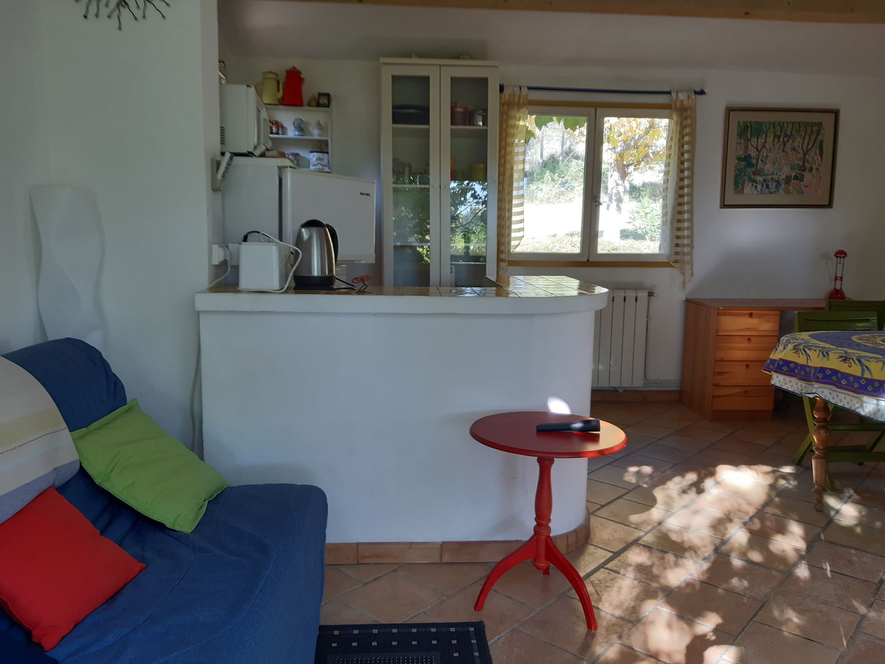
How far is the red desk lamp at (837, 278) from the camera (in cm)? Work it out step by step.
Edge pixels: (838, 249), (837, 300)
Physical size ≈ 35.6 cm
Size in the image = √((838 - 837)² + (300 - 249)²) = 51 px
Focal length ≈ 660 px
Distance from the camera = focal length · physical size / size in the image = 660 · 35.6 / 51 = 460.7 cm
